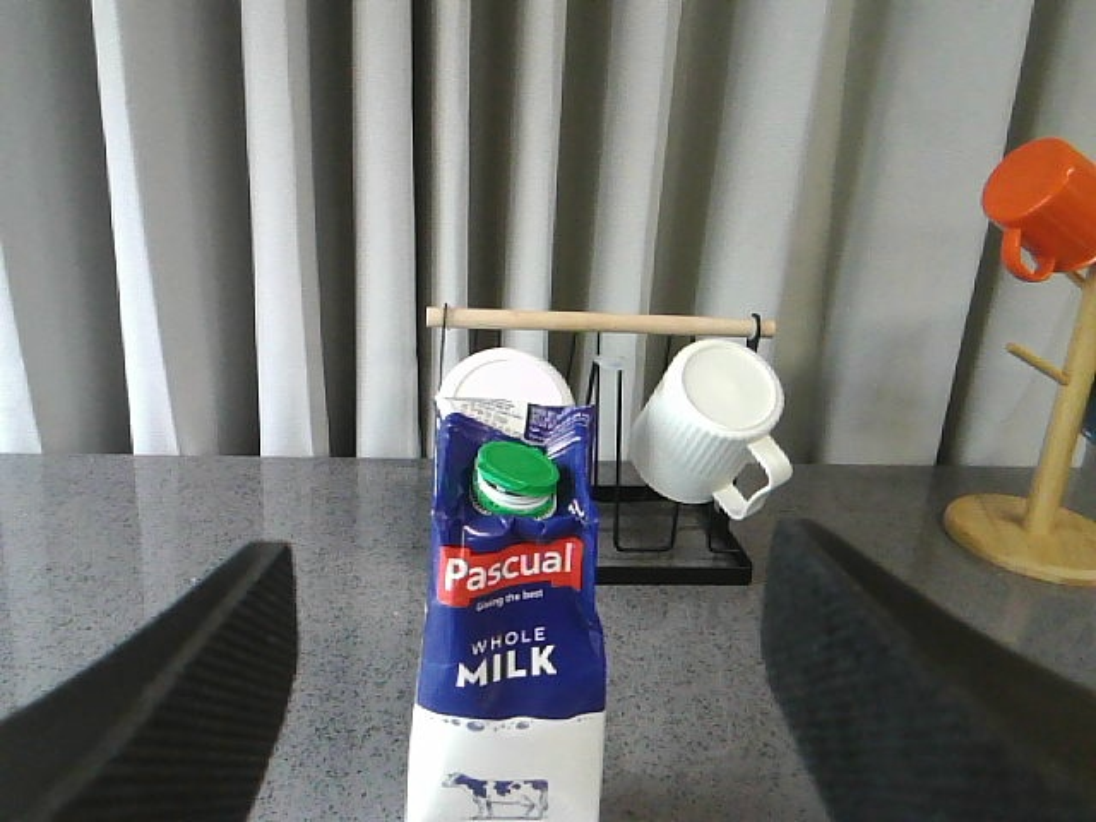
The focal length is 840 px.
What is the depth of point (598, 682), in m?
0.304
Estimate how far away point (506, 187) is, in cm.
70.8
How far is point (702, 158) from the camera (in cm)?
74.1
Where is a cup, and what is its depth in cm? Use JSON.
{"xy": [713, 410], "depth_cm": 53.0}
